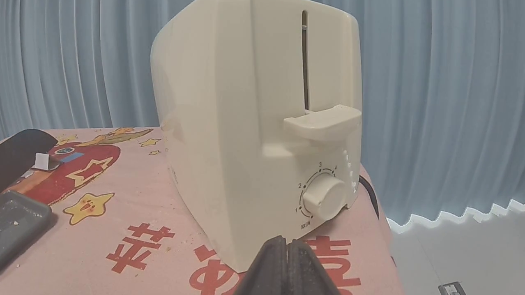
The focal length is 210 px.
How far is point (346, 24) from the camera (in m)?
0.133
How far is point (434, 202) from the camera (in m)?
1.022
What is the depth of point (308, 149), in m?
0.121
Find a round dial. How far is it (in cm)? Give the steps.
Pixel: (322, 194)
Edges: (313, 216), (337, 177)
Apparent size = √((337 − 313)² + (216 − 177)²) = 46 px
Actual size ≈ 2.7 cm
Depth = focal length × actual size / apparent size = 210 × 2.7 / 46 = 12.3 cm
